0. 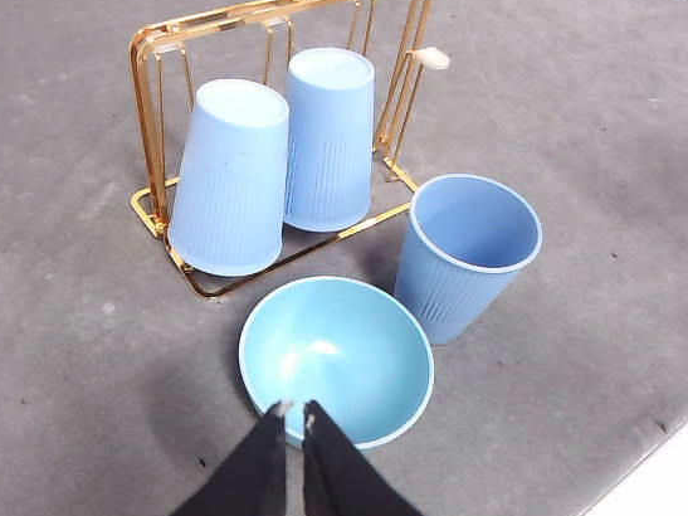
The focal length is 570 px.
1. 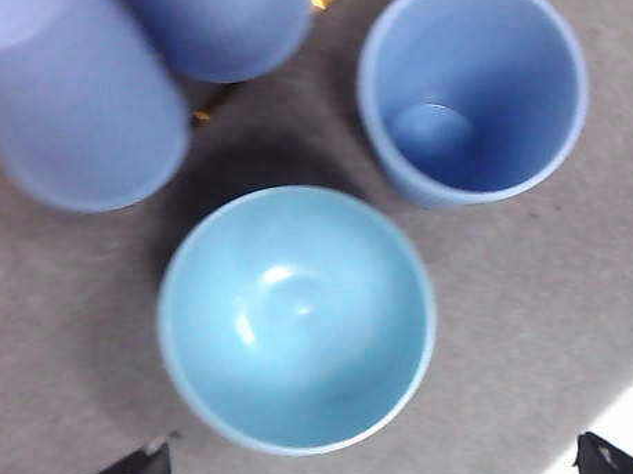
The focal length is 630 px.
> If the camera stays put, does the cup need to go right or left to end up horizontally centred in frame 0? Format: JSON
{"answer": "right"}
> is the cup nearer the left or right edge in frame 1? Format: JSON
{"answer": "right"}
